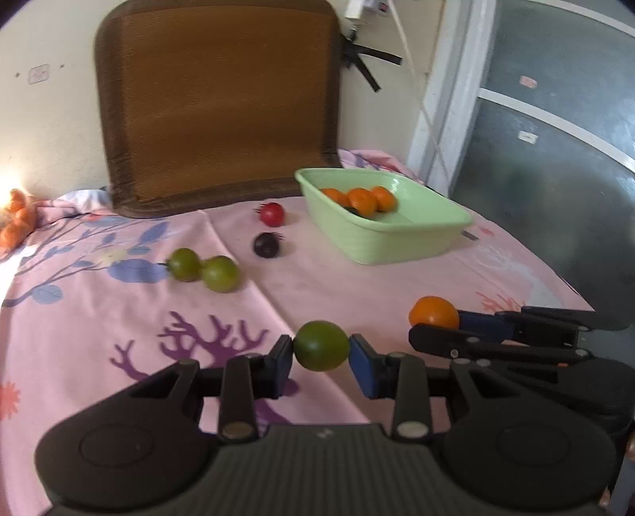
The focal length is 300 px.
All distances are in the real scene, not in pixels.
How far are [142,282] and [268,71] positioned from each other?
13.54 inches

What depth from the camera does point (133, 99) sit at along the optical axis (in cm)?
27.7

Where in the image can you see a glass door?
[556,158]

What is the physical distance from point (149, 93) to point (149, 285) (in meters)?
0.27

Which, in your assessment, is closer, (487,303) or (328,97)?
(487,303)

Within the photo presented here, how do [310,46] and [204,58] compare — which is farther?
[310,46]

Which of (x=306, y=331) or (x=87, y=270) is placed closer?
(x=306, y=331)

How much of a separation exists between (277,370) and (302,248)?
19.3 cm

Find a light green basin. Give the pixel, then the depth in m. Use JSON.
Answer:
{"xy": [397, 232], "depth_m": 0.250}

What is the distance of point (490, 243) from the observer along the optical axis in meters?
0.39

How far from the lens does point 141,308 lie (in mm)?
186

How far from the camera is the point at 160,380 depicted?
75 mm

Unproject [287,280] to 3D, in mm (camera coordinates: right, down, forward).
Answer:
(-31, 6, 242)

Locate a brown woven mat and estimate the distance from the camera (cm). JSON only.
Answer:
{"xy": [222, 103], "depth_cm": 35.1}

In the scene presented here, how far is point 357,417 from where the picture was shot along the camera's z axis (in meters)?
0.15

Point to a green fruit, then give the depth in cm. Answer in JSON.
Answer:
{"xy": [320, 345], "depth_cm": 13.9}

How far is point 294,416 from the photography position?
14.7 centimetres

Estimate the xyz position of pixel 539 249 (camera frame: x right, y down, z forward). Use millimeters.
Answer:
(437, -47, 486)

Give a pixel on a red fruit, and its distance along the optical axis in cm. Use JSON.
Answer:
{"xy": [272, 214], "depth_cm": 31.1}

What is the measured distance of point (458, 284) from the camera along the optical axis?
28.5cm

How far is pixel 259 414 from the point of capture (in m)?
0.14

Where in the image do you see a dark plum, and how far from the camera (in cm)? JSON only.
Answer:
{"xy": [266, 245], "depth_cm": 25.8}

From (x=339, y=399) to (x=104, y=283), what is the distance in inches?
8.14
